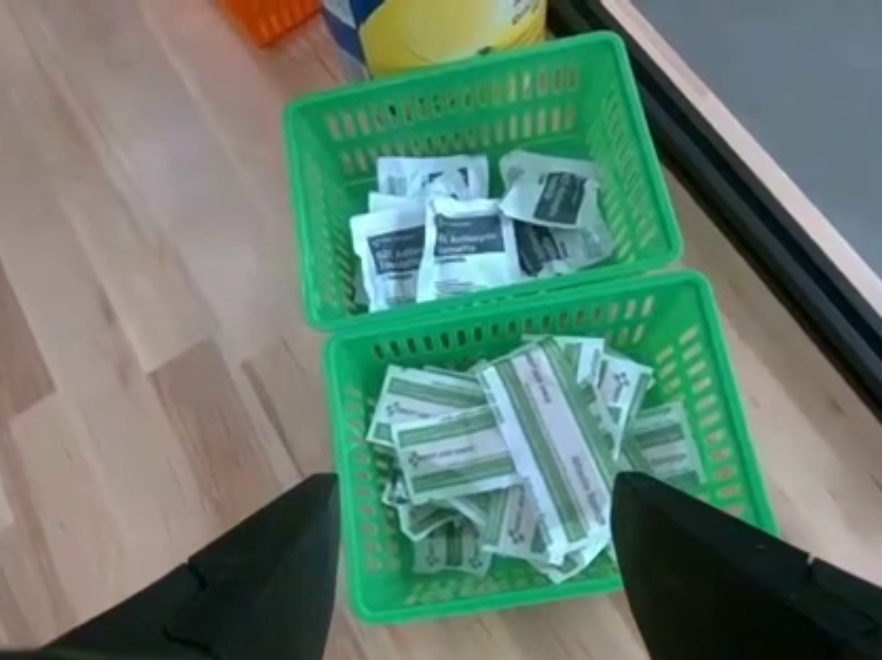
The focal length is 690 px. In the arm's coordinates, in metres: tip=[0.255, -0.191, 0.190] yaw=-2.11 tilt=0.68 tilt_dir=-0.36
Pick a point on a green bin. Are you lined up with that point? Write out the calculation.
Green bin: pixel (726, 457)
Spot straight below the gripper: (508, 554)
Offset right in the image ≈ 0.082 m
Offset up in the image ≈ 0.034 m
Image right, in the arm's axes = (cos(yaw), sin(yaw)) = (cos(-2.11), sin(-2.11)) = (-0.513, -0.858)
Image up, in the arm's axes = (-sin(yaw), cos(yaw)) = (0.858, -0.513)
Move = offset right × image right + offset up × image up = 0.082 × (-0.513, -0.858) + 0.034 × (0.858, -0.513) = (-0.013, -0.088) m
New position = tip + move = (0.255, -0.191) + (-0.013, -0.088) = (0.242, -0.279) m
Length of the move = √((-0.013)² + (-0.088)²) = 0.089 m
Lined up (within 0.02 m)? 0.089 ≥ 0.02, so no
